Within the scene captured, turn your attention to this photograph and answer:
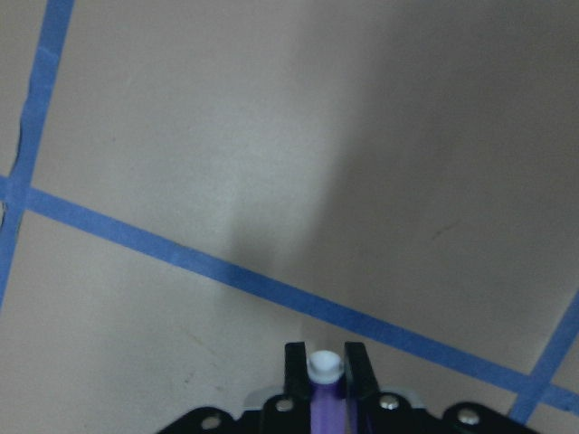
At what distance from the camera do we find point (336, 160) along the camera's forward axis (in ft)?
0.55

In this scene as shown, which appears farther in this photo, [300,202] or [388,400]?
[300,202]

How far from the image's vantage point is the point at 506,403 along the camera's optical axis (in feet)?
0.62

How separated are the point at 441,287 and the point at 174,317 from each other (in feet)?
0.39

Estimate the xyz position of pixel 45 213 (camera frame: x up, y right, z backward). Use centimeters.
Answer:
(0.2, -10.5, -17.8)

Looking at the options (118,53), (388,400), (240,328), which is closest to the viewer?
(388,400)

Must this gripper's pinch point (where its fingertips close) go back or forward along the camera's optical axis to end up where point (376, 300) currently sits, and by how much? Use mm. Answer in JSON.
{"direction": "forward", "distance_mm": 21}

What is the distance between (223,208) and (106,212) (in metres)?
0.05

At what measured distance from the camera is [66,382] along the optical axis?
19.6cm

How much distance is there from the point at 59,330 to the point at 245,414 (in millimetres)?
126

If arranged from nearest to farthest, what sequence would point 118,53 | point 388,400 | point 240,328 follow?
point 388,400, point 118,53, point 240,328

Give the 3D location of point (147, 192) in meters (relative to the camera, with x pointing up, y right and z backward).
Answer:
(0.011, -0.060, -0.174)

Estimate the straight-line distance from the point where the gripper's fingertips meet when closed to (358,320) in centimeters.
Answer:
3.2

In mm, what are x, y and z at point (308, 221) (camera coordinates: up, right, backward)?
(-1, 7, -175)

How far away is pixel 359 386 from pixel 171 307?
0.319ft

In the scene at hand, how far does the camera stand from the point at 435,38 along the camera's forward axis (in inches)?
6.17

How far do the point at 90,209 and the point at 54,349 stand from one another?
0.230ft

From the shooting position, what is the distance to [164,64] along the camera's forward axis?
163 mm

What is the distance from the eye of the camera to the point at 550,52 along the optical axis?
0.16 meters

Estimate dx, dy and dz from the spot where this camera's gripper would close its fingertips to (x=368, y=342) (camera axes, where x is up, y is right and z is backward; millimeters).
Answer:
(3, 22, -26)

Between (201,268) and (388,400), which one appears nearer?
(388,400)

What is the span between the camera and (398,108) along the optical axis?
16.3 cm

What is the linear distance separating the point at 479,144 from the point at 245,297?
11.5 centimetres

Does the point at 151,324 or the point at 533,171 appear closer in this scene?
the point at 533,171

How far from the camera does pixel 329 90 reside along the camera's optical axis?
0.533 feet

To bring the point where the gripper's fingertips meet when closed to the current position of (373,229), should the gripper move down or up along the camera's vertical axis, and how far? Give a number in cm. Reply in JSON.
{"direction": "up", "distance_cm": 5.3}

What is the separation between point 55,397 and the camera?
19.8cm
